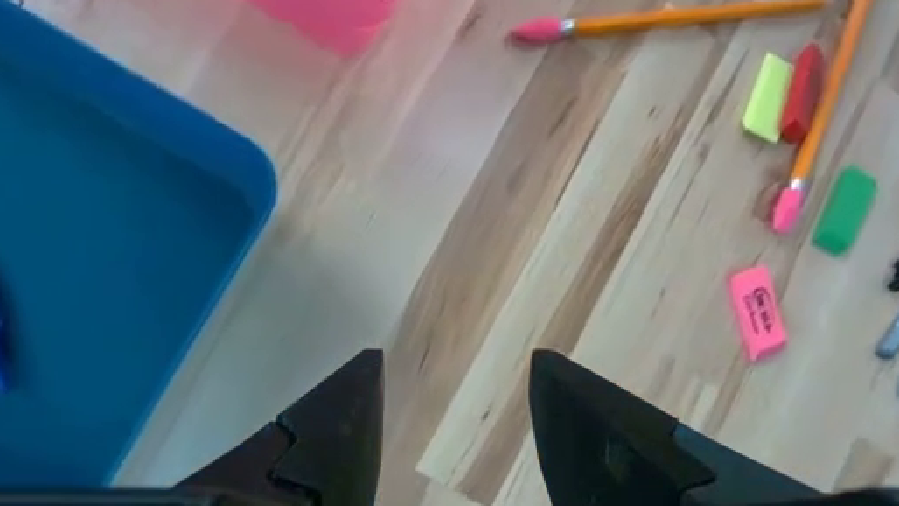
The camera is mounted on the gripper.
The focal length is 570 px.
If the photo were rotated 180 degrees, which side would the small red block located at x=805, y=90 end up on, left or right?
left
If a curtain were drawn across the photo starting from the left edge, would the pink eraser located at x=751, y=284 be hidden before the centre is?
no
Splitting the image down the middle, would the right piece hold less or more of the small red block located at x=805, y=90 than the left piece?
more
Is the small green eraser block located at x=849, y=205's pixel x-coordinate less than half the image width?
no
